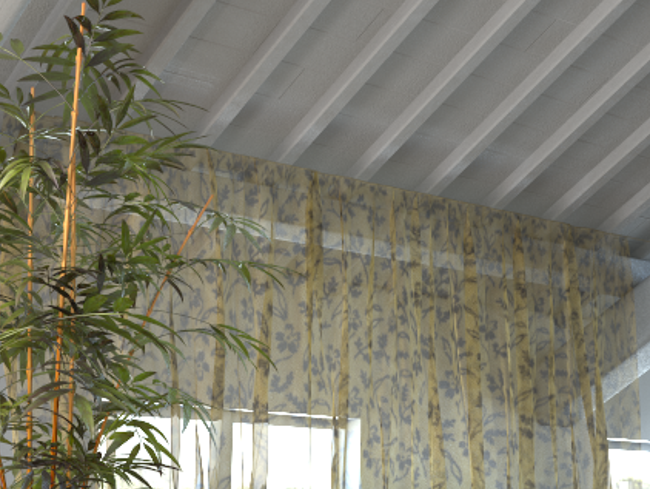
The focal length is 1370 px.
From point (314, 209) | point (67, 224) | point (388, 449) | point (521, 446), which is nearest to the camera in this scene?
point (67, 224)

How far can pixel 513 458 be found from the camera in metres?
9.94

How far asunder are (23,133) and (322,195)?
256 inches

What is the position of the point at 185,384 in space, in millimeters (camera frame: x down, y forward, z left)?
(1076, 10563, 1071)

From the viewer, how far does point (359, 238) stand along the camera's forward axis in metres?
10.9

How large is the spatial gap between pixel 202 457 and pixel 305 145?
4862 millimetres

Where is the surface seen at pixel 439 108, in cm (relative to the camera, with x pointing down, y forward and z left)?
(-60, 602, -51)

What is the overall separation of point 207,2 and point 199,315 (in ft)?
19.3

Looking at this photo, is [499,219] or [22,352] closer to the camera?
[22,352]

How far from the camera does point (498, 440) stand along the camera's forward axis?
11236 millimetres

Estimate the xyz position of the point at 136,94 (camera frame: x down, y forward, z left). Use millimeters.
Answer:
(-584, 5328, 737)

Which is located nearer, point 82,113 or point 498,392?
point 82,113

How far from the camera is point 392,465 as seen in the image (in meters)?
10.2

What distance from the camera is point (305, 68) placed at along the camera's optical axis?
556 cm

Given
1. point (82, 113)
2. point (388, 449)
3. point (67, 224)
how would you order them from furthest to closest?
point (388, 449), point (82, 113), point (67, 224)

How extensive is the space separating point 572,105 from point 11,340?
337cm

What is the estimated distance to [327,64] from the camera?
5572 millimetres

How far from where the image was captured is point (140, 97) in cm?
535

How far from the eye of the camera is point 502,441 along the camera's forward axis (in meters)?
11.2

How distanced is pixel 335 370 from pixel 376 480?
1.20 m

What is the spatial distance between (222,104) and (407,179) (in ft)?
4.00

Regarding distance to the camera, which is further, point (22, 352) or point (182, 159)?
point (182, 159)

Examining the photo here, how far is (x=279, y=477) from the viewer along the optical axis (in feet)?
34.2
